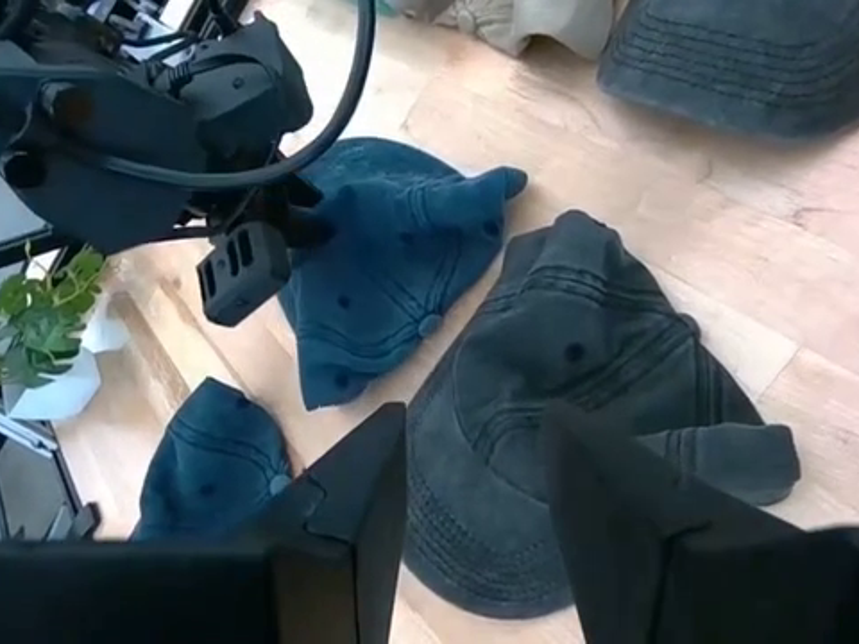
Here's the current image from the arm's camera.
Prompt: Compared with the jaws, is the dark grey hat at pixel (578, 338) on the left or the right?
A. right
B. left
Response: A

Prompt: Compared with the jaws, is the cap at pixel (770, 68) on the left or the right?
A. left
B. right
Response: B

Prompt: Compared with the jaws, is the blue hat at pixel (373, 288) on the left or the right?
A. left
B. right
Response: A

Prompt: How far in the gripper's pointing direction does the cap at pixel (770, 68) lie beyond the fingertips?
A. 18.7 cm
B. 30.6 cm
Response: A

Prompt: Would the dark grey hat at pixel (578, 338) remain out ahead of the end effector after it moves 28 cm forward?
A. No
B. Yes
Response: A

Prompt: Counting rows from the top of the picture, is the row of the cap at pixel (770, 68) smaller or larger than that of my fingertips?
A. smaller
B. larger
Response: A

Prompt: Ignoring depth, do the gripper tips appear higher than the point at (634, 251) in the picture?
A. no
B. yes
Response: A

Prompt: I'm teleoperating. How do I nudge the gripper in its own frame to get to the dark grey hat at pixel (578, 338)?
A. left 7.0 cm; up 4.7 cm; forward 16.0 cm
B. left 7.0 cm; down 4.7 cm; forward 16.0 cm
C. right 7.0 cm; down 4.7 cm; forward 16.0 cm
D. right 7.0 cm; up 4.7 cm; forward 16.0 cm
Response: C

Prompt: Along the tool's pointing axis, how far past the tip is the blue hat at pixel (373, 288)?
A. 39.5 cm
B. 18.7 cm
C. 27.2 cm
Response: C

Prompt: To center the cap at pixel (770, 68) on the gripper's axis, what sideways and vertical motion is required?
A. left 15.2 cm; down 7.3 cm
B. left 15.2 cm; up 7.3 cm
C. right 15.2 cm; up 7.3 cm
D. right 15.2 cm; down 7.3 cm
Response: C

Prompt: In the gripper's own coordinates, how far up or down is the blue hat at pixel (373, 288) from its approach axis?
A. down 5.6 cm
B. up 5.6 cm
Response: A

